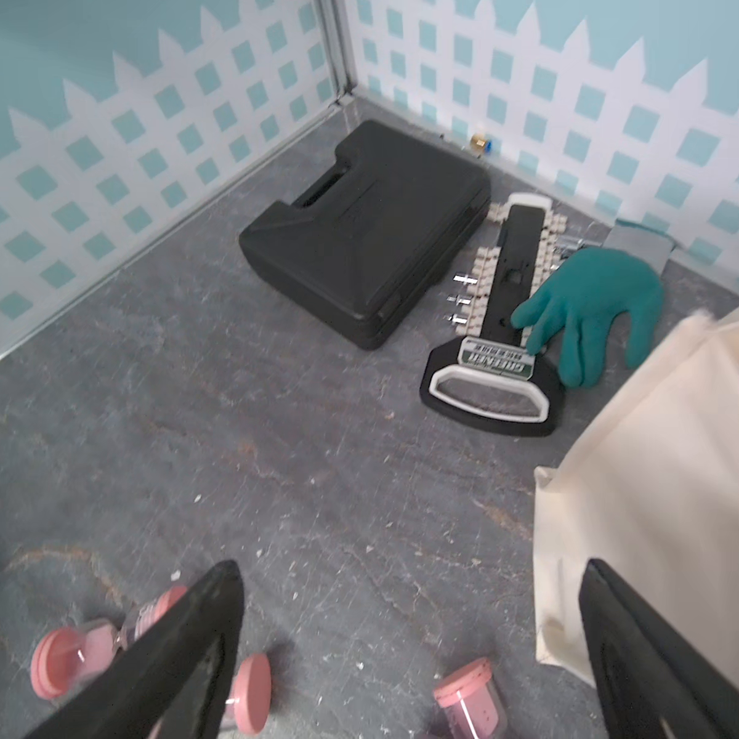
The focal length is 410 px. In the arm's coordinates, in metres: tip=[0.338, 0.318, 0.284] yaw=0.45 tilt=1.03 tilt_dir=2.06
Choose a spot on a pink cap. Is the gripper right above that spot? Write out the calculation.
Pink cap: pixel (469, 678)
Spot straight below the gripper: (437, 626)
Offset right in the image ≈ 0.021 m
Offset up in the image ≈ -0.028 m
Image right, in the arm's axes = (cos(yaw), sin(yaw)) = (cos(0.45), sin(0.45)) = (0.900, 0.435)
Image up, in the arm's axes = (-sin(yaw), cos(yaw)) = (-0.435, 0.900)
Move = offset right · image right + offset up · image up = 0.021 · (0.900, 0.435) + (-0.028) · (-0.435, 0.900) = (0.031, -0.016) m
Goal = tip + move = (0.338, 0.318) + (0.031, -0.016) = (0.369, 0.302) m
Distance to move = √(0.031² + (-0.016)²) = 0.035 m
Lined up (within 0.02 m)? 0.035 ≥ 0.02, so no
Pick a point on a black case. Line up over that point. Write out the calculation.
Black case: pixel (350, 250)
Spot straight below the gripper: (437, 626)
Offset right in the image ≈ -0.081 m
Offset up in the image ≈ 0.303 m
Image right, in the arm's axes = (cos(yaw), sin(yaw)) = (cos(0.45), sin(0.45)) = (0.900, 0.435)
Image up, in the arm's axes = (-sin(yaw), cos(yaw)) = (-0.435, 0.900)
Move = offset right · image right + offset up · image up = -0.081 · (0.900, 0.435) + 0.303 · (-0.435, 0.900) = (-0.205, 0.237) m
Goal = tip + move = (0.338, 0.318) + (-0.205, 0.237) = (0.133, 0.555) m
Distance to move = √((-0.205)² + 0.237²) = 0.313 m
Lined up before the move (within 0.02 m)? 0.313 ≥ 0.02, so no
